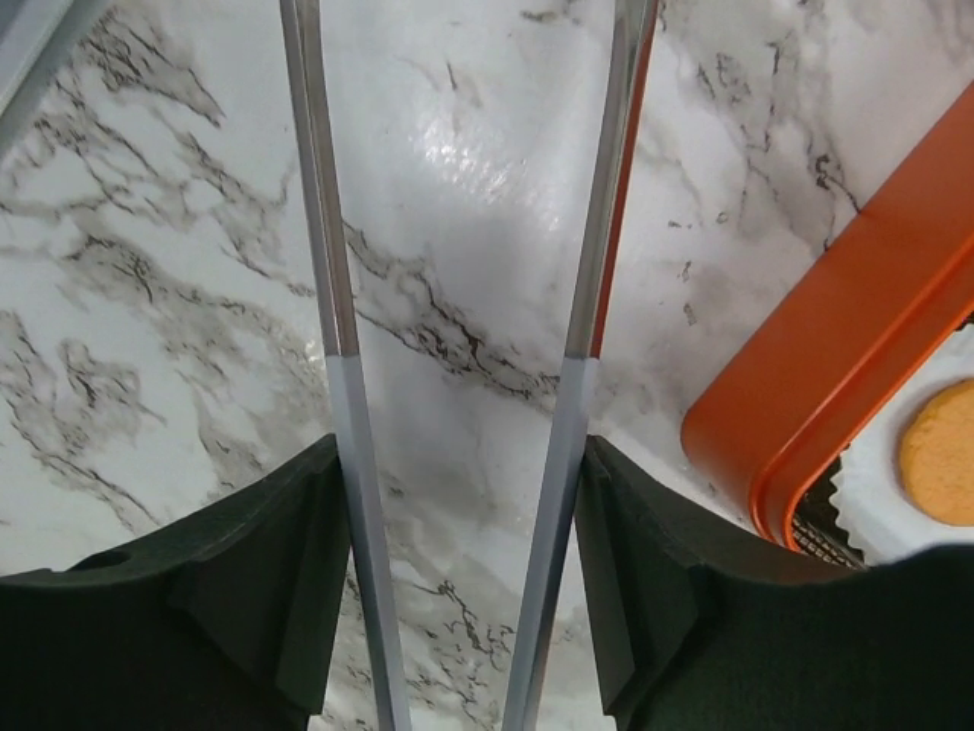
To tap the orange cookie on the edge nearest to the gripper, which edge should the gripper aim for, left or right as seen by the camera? left
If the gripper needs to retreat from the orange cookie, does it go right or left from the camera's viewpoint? left
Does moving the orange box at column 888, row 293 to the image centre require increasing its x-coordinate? no
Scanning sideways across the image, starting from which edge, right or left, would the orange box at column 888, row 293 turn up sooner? right
